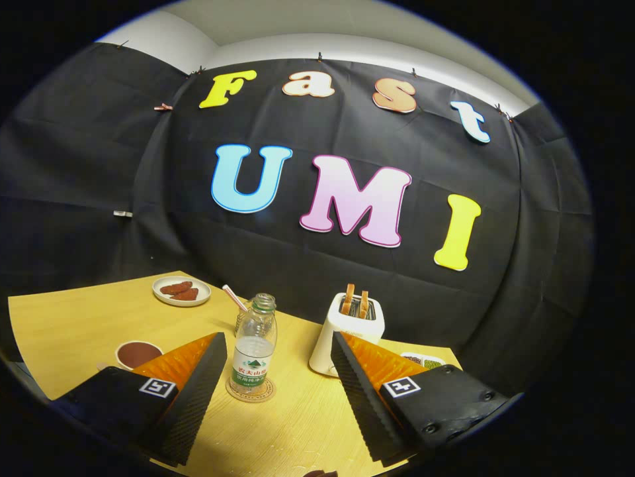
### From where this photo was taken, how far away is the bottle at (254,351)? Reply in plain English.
That's 24.0 cm.

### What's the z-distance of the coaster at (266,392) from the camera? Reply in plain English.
Close to 26.9 cm.

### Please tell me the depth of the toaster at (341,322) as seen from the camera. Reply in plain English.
The camera is 36.3 cm from the toaster at (341,322).

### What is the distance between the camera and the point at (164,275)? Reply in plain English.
The camera is 70.4 cm from the point at (164,275).

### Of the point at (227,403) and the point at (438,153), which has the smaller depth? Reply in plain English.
The point at (227,403), I think.

